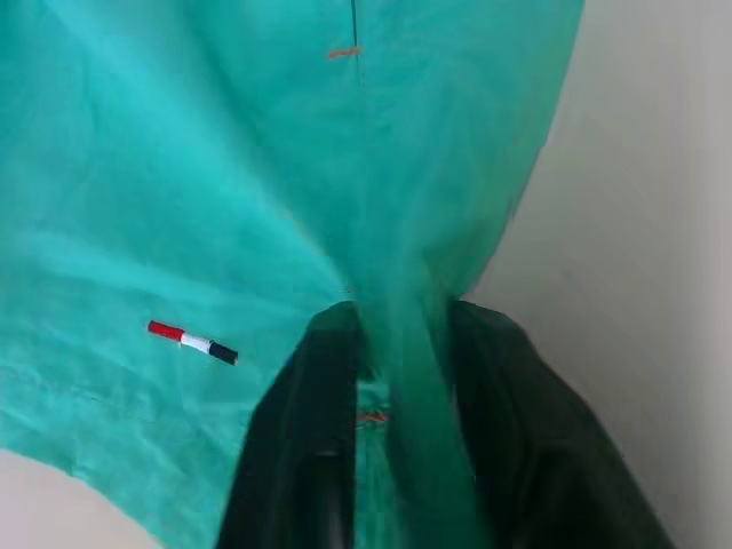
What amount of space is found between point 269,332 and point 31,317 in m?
0.084

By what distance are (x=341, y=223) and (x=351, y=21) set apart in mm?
48

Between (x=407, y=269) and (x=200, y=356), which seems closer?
(x=407, y=269)

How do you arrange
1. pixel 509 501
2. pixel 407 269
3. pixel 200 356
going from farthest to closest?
1. pixel 200 356
2. pixel 407 269
3. pixel 509 501

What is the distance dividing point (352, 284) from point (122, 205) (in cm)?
7.5

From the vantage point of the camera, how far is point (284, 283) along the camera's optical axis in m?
0.106

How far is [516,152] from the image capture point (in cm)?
9.2

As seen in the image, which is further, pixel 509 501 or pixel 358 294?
pixel 358 294

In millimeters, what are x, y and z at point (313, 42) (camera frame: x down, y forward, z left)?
(-56, 106, 13)

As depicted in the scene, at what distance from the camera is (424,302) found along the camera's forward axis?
0.278 feet

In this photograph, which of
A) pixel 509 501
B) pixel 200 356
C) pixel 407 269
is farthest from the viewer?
pixel 200 356

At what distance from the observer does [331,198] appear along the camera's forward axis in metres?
0.102

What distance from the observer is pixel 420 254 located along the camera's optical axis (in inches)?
3.47

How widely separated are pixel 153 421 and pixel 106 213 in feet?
0.198

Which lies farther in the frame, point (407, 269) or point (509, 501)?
point (407, 269)

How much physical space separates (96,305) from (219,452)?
0.193 feet

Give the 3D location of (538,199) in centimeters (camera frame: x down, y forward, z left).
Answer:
(-1.6, 9.2, -3.5)

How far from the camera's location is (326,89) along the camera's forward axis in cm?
10.5

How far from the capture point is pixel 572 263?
9.1cm

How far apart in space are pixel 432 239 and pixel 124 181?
9.2 centimetres

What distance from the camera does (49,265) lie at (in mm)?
136

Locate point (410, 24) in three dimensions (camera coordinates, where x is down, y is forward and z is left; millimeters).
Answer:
(-57, 100, -10)

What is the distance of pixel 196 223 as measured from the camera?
116mm
